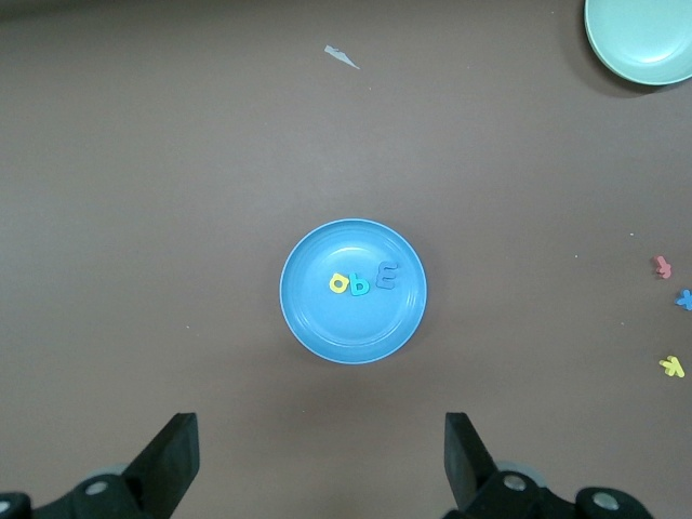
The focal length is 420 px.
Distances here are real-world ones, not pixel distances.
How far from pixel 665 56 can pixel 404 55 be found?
0.36m

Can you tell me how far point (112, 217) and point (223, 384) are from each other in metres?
0.28

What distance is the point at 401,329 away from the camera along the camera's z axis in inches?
22.61

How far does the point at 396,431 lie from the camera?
0.60 meters

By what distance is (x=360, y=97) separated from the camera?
574mm

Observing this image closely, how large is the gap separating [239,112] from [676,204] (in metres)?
0.62

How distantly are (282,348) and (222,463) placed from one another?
0.629ft

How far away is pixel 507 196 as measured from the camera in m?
0.58

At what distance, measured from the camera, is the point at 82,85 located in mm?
570

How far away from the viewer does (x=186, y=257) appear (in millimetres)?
585

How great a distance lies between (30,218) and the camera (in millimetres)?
580

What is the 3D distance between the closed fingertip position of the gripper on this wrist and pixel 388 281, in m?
0.42

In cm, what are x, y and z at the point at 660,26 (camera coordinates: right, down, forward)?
(42.2, -32.3, 56.6)

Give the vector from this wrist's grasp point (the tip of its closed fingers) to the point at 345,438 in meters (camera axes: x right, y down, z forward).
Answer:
(0.005, 0.188, 0.437)

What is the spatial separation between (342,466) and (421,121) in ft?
1.65

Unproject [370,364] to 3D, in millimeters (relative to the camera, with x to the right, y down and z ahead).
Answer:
(30, 143, 595)

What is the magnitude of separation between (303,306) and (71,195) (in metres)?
0.36

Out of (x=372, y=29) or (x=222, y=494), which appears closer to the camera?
(x=372, y=29)

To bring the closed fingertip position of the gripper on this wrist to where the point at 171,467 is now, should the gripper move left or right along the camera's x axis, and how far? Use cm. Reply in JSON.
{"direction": "left", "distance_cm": 4.4}

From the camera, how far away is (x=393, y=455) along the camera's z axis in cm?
60.3

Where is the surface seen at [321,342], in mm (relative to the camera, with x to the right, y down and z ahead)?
(-38, 107, 575)

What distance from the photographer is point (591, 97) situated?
1.888 feet

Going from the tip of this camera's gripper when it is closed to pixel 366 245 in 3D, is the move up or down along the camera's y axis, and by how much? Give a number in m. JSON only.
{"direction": "up", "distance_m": 0.087}
